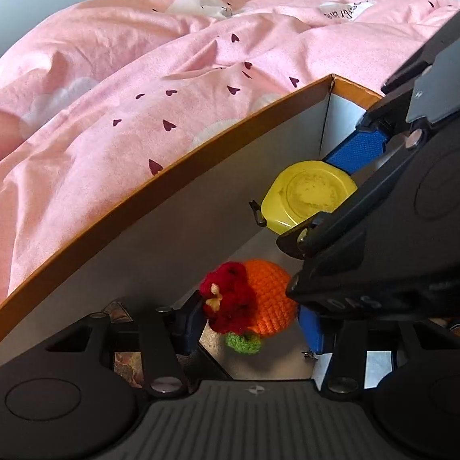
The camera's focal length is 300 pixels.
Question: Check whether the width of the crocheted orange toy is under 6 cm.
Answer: yes

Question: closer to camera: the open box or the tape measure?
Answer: open box

